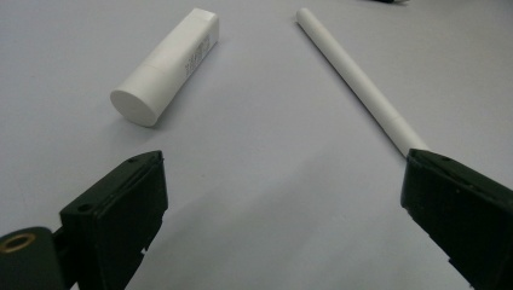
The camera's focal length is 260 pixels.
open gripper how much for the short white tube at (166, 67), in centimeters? 2.3 centimeters
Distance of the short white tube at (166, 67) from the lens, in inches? 5.5 inches
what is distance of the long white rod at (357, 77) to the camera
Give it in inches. 6.7 inches
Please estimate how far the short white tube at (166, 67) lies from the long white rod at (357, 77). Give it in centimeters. 11.8 centimeters
